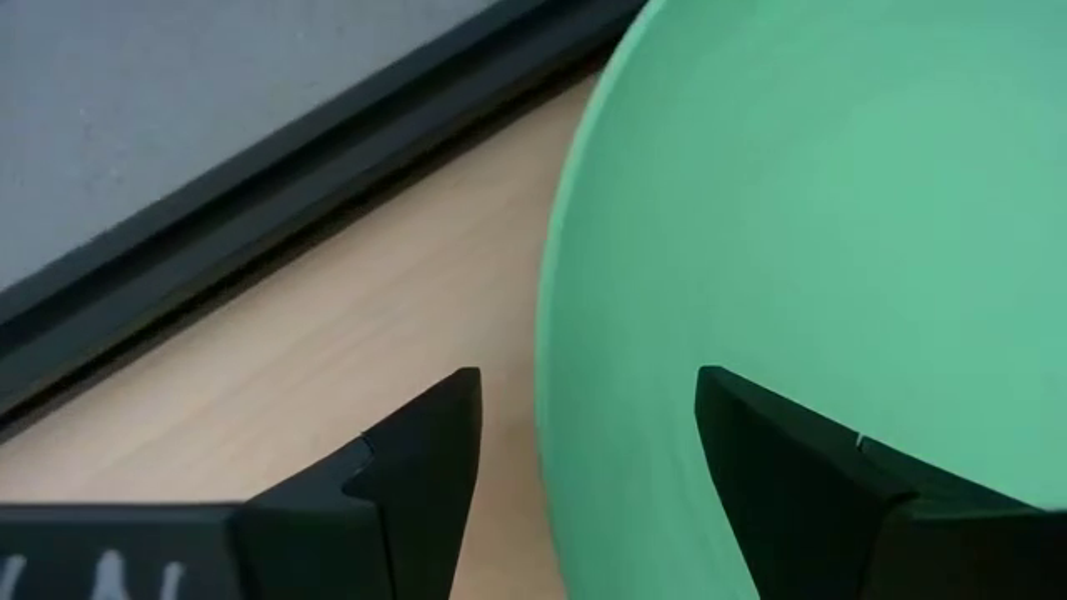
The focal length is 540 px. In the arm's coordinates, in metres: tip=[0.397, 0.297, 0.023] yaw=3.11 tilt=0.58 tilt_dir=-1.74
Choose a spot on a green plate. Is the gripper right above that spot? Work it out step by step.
Green plate: at (834, 217)
Where the gripper would land: (576, 403)
Gap right in the picture ≈ 0.070 m
Gap up in the picture ≈ 0.048 m
Picture right, in the arm's axes = (cos(yaw), sin(yaw)) = (cos(3.11), sin(3.11)) = (-1.000, 0.032)
Picture up, in the arm's axes = (-sin(yaw), cos(yaw)) = (-0.032, -1.000)
Move = gap right × picture right + gap up × picture up = 0.070 × (-1.000, 0.032) + 0.048 × (-0.032, -1.000) = (-0.072, -0.046) m
Target = tip + move = (0.397, 0.297) + (-0.072, -0.046) = (0.325, 0.251) m
Length of the move = √((-0.072)² + (-0.046)²) = 0.085 m
Lined up (within 0.02 m)? 0.085 ≥ 0.02, so no
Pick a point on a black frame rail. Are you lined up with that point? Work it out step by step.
Black frame rail: at (250, 217)
Where the gripper would land: (576, 403)
Gap right in the picture ≈ -0.073 m
Gap up in the picture ≈ 0.040 m
Picture right, in the arm's axes = (cos(yaw), sin(yaw)) = (cos(3.11), sin(3.11)) = (-1.000, 0.032)
Picture up, in the arm's axes = (-sin(yaw), cos(yaw)) = (-0.032, -1.000)
Move = gap right × picture right + gap up × picture up = -0.073 × (-1.000, 0.032) + 0.040 × (-0.032, -1.000) = (0.072, -0.042) m
Target = tip + move = (0.397, 0.297) + (0.072, -0.042) = (0.469, 0.255) m
Length of the move = √(0.072² + (-0.042)²) = 0.083 m
Lined up (within 0.02 m)? 0.083 ≥ 0.02, so no
